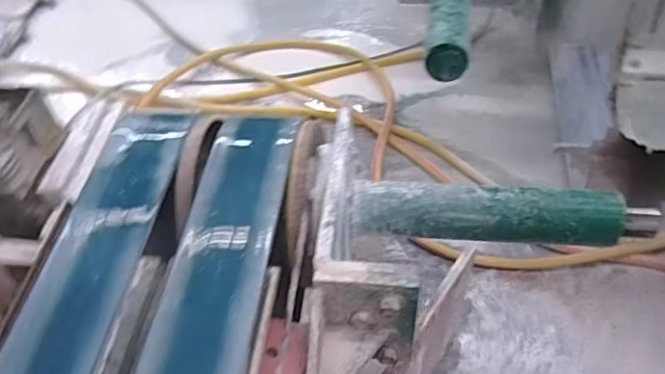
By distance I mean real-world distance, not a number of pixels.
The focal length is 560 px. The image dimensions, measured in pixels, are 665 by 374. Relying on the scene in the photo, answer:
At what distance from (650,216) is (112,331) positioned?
2.521 feet

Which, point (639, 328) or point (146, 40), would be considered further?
point (146, 40)

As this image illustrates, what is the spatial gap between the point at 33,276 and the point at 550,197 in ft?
2.357

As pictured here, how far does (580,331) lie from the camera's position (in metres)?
1.404

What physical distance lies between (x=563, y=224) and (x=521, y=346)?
68.1cm

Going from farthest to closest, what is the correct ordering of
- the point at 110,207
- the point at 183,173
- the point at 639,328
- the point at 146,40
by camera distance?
the point at 146,40 → the point at 639,328 → the point at 183,173 → the point at 110,207

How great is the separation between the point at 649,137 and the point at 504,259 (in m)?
0.463

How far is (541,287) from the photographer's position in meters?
1.504

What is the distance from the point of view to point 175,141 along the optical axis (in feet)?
2.726

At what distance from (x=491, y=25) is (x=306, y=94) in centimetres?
79.3

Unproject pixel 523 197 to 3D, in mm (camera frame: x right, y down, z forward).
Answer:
(291, 17, 847)

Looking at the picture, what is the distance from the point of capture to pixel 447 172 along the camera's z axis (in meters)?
1.794

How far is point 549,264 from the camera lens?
60.17 inches

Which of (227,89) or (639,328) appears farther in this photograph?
(227,89)

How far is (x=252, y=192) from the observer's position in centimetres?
75.2

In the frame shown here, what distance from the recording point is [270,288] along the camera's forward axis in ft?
2.131

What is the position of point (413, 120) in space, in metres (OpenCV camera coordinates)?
(0.280, -0.222, 1.940)

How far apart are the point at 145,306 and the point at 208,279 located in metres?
0.079

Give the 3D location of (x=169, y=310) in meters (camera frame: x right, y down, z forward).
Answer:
(-0.188, 0.144, 0.633)

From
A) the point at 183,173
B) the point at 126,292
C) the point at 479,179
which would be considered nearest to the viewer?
the point at 126,292

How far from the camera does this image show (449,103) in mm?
1957

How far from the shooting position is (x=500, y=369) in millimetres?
1355

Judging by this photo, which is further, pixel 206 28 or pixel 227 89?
pixel 206 28
